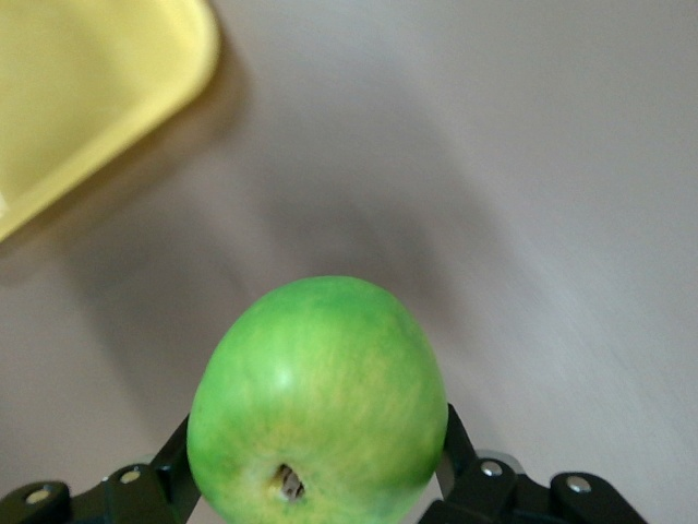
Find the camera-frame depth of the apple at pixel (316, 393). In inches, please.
4.0
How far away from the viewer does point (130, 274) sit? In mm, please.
290
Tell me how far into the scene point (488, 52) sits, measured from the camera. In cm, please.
22.6
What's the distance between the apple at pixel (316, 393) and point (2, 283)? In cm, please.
33.8
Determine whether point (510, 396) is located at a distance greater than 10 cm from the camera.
yes
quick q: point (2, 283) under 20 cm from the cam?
no
